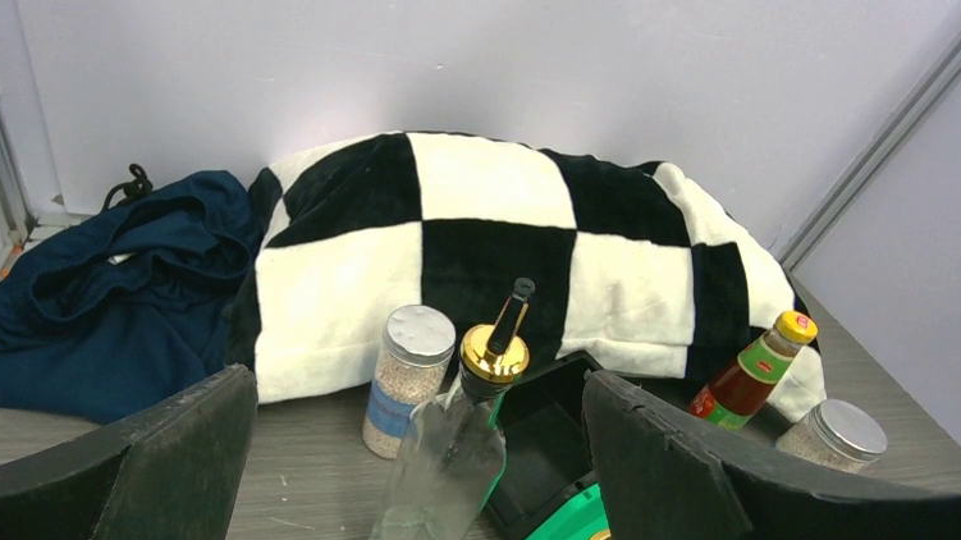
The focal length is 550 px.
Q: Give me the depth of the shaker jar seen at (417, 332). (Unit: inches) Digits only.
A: 17.3
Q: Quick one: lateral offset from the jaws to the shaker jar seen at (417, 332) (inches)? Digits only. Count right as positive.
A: -0.2
